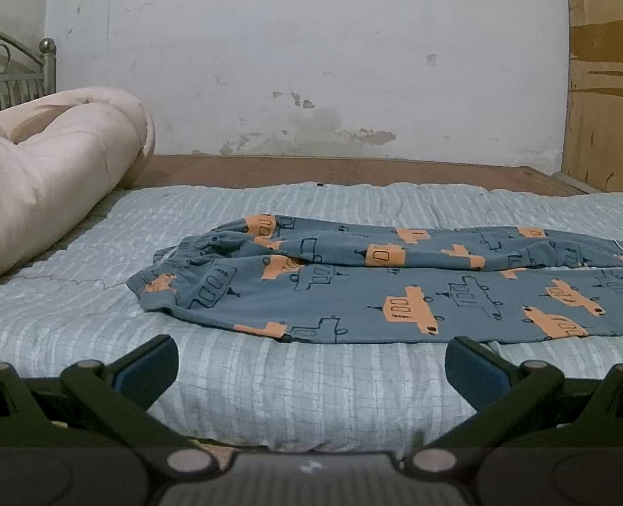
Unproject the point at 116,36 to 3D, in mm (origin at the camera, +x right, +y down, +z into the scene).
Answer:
(-872, -951, 1531)

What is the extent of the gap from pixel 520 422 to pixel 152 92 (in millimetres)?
1851

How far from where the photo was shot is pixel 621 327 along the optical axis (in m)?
0.29

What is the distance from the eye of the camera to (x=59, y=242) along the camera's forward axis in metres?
0.55

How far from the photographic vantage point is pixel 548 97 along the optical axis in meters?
1.47

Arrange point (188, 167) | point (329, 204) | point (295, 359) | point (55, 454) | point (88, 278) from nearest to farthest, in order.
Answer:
1. point (55, 454)
2. point (295, 359)
3. point (88, 278)
4. point (329, 204)
5. point (188, 167)

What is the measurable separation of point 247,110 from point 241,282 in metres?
1.38

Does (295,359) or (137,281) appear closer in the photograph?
(295,359)

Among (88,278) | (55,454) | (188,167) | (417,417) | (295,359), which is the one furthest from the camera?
(188,167)

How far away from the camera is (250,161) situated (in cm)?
148.2

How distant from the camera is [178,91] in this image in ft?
5.27

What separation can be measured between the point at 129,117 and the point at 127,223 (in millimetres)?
444

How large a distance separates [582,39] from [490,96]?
1.601 feet

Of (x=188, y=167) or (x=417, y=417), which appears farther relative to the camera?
(x=188, y=167)

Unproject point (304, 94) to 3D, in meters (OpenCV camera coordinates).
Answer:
(-0.028, -0.625, 1.576)

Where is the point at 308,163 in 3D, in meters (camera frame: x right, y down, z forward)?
(-0.011, -0.318, 1.471)

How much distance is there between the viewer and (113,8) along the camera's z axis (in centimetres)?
148.4

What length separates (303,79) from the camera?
155.5 centimetres

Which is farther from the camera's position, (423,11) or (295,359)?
(423,11)

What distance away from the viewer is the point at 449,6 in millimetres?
1391

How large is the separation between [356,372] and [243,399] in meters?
0.07

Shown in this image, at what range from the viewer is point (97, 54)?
156.4 cm

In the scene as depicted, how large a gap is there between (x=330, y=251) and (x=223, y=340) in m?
0.20
